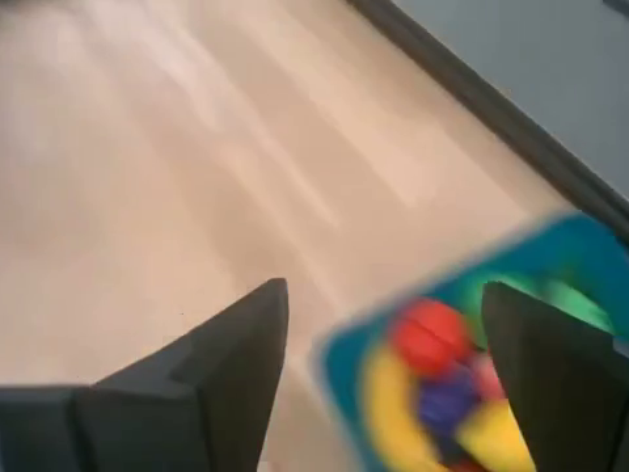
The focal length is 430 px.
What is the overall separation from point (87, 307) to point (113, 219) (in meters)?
0.077

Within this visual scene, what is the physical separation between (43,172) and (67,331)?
0.501 ft

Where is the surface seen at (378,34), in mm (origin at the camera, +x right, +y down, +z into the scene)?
(63, -196, 409)

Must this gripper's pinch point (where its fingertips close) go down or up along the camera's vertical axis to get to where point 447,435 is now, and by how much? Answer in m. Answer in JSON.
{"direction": "down", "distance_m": 0.097}

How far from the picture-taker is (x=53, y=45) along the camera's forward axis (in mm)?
465

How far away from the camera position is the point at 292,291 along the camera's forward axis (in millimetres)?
323

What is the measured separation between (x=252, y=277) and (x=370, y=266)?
0.300 feet

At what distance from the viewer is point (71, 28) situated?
0.470m

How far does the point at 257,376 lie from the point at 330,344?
22.6cm

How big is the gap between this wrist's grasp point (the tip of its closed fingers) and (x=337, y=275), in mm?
214

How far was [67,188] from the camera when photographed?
15.50 inches

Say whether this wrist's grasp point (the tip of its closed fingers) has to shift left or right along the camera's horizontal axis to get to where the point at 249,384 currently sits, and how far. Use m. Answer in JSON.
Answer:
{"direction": "left", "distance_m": 0.031}

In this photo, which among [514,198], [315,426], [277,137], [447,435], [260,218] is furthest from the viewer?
[277,137]

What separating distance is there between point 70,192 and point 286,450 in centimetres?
28.8

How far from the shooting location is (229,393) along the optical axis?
0.067 m

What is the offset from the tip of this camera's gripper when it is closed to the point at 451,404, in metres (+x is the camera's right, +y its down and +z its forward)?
(0.059, 0.079, 0.131)

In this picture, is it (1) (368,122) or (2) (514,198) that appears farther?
(1) (368,122)

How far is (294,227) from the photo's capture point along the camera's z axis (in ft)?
1.136

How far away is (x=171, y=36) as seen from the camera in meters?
0.446

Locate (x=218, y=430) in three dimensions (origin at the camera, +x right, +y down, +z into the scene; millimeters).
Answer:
(-14, 28, 63)

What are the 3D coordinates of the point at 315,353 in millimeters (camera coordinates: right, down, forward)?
(1, 82, 301)

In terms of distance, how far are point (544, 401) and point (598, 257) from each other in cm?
20.2

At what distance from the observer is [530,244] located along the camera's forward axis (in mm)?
267

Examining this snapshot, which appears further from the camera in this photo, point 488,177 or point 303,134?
point 303,134

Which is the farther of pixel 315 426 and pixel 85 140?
pixel 85 140

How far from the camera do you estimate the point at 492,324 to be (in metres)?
0.103

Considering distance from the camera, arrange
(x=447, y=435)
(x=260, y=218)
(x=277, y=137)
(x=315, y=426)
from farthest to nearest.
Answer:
(x=277, y=137), (x=260, y=218), (x=315, y=426), (x=447, y=435)
